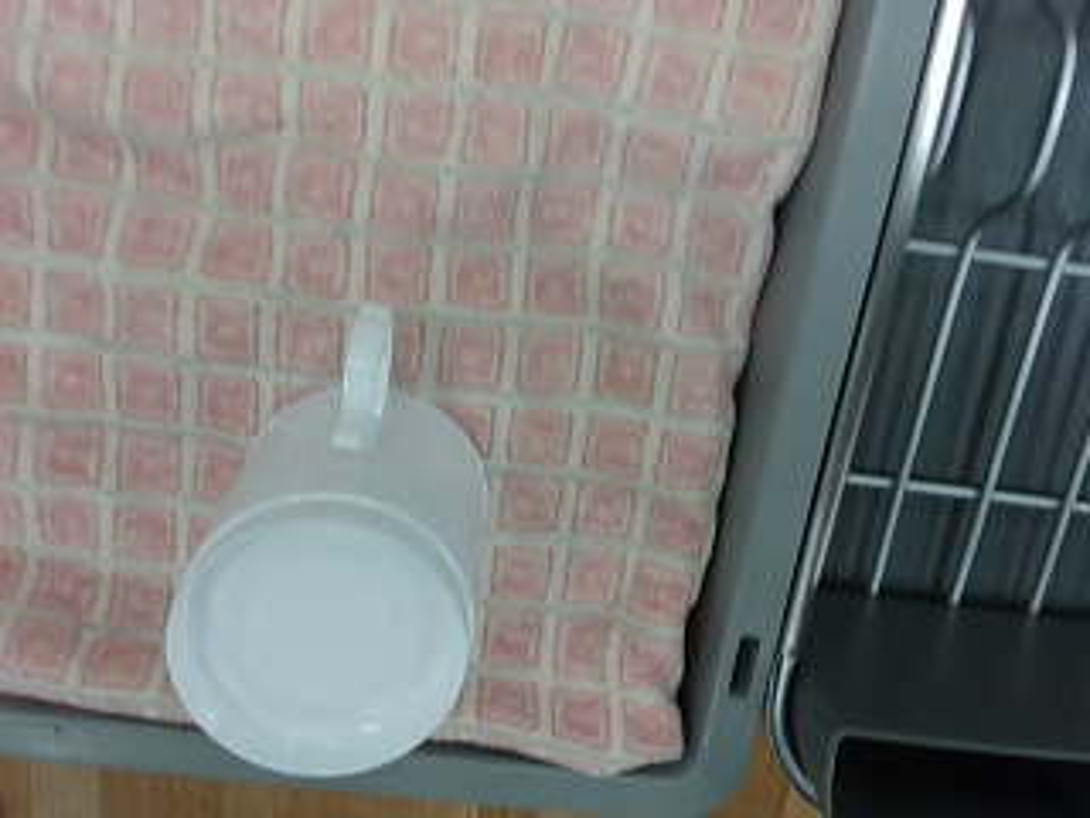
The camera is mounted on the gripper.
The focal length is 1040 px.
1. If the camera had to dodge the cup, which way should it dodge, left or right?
right
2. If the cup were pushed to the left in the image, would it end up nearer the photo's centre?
no
